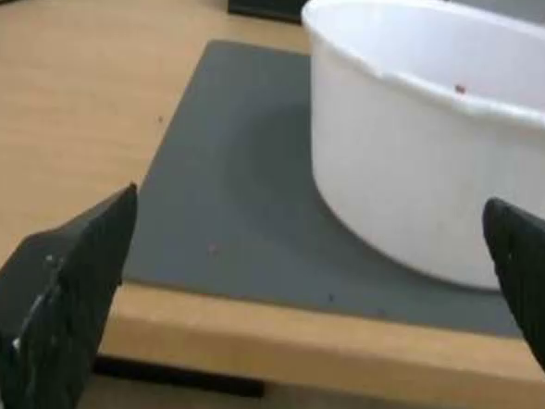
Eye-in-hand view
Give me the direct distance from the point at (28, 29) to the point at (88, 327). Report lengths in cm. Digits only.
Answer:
53.7
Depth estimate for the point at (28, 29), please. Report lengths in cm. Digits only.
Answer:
53.8
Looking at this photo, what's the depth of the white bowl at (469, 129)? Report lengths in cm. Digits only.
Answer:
22.7
